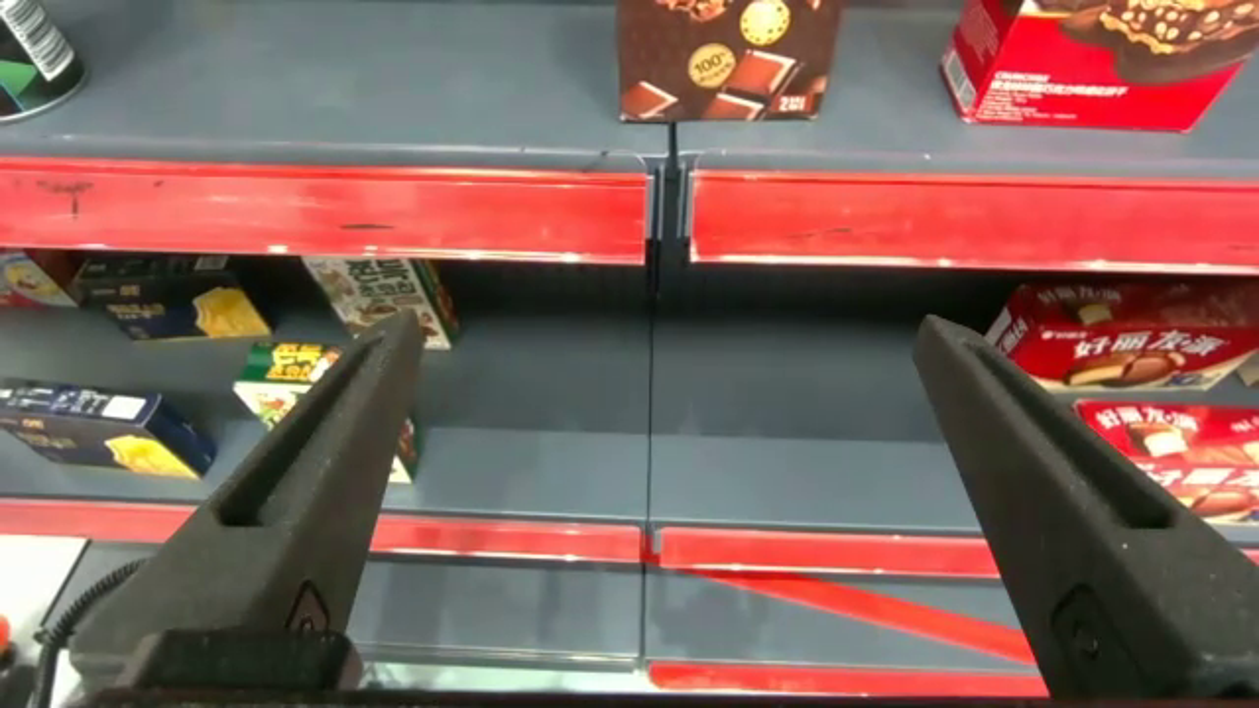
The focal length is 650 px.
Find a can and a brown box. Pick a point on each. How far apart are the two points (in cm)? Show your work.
Can: pixel (42, 65), depth ≈ 29.6 cm
Brown box: pixel (722, 58), depth ≈ 27.2 cm
Difference in the image plane ≈ 30.8 cm
Depth difference = 29.6 - 27.2 = 2.4 cm
Straight-line distance = √(difference in the image plane² + depth difference²) = √(30.8² + 2.4²) = 30.9 cm
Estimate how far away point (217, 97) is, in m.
0.306
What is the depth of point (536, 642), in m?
0.906
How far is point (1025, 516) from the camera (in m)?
0.093
